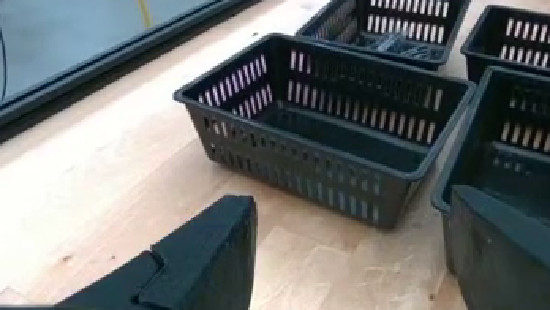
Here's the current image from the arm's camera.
### How far forward must the end effector still travel before its fingertips draw level with the trays at <331, 117>?
That'd be 260 millimeters.

### If the jaws kept going straight ahead, would they pass within 30 millimeters of the trays at <331, 117>? Answer yes or no.
no

